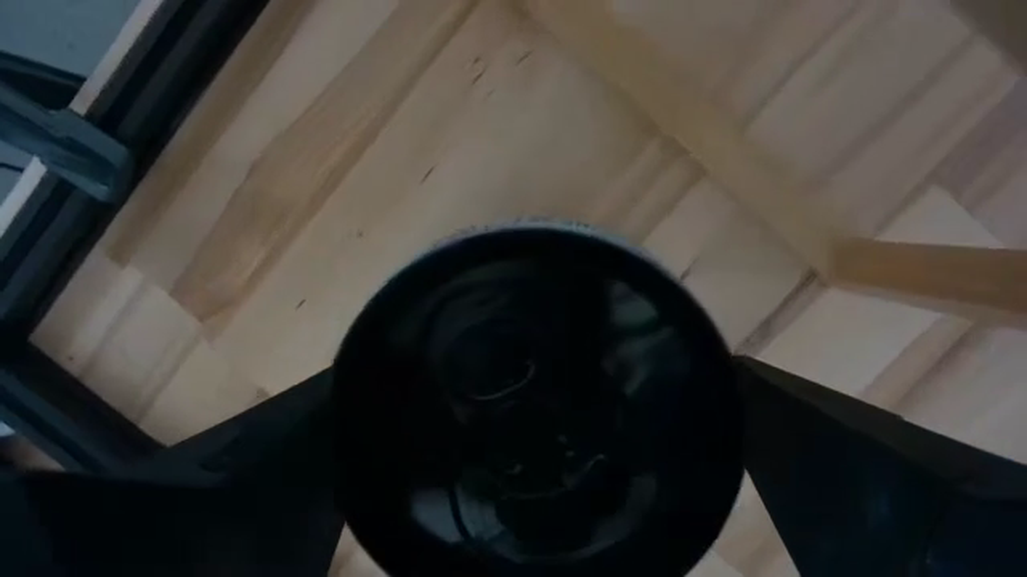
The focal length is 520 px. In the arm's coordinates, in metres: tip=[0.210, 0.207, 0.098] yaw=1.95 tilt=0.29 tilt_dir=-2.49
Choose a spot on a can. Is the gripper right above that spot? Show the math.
Can: at (538, 403)
Going straight down, the gripper lands at: (565, 383)
Offset right in the image ≈ -0.005 m
Offset up in the image ≈ 0.004 m
Image right, in the arm's axes = (cos(yaw), sin(yaw)) = (cos(1.95), sin(1.95)) = (-0.370, 0.929)
Image up, in the arm's axes = (-sin(yaw), cos(yaw)) = (-0.929, -0.370)
Move = offset right × image right + offset up × image up = -0.005 × (-0.370, 0.929) + 0.004 × (-0.929, -0.370) = (-0.002, -0.006) m
Goal = tip + move = (0.210, 0.207) + (-0.002, -0.006) = (0.208, 0.201) m
Distance to move = √((-0.002)² + (-0.006)²) = 0.006 m
Lined up (within 0.02 m)? 0.006 < 0.02, so yes
